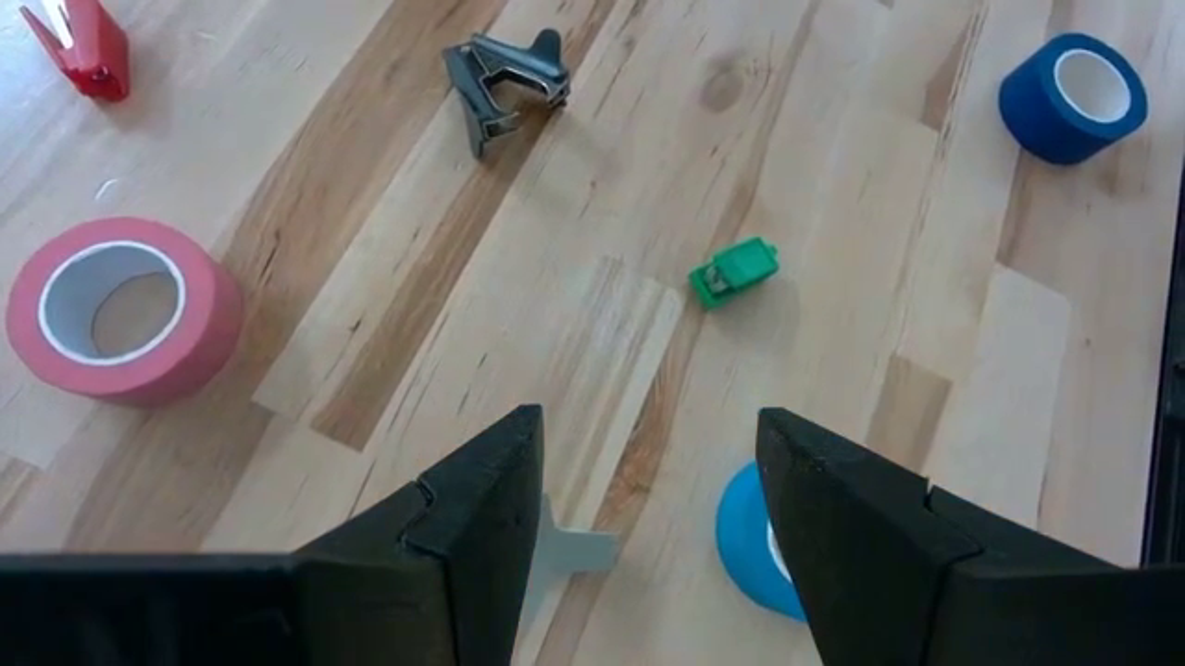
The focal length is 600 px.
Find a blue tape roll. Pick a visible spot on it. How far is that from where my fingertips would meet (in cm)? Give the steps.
Where the fingertips would meet: at (652, 444), depth ≈ 11.0 cm
Blue tape roll: at (1071, 93), depth ≈ 30.4 cm
Ahead = object depth - fingertip depth = 30.4 - 11.0 = 19.4 cm
Right of the fingertips ≈ 23.4 cm
Down from the fingertips ≈ -14.6 cm
Distance = √(ahead² + right² + down²) = √(19.4² + 23.4² + (-14.6)²) = 33.7 cm
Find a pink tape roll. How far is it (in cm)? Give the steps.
Pixel: (117, 248)
Edge pixels: (102, 398), (149, 221)
Span in the image = √((149 - 102)² + (398 - 221)²) = 183 px
Real span ≈ 6.1 cm
Depth = focal length × real span / span in the image = 600 × 6.1 / 183 = 20.0 cm
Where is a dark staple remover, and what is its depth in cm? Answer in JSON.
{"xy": [484, 63], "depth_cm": 25.3}
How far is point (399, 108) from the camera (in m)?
0.26
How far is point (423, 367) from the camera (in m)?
0.23
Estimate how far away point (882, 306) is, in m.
0.27
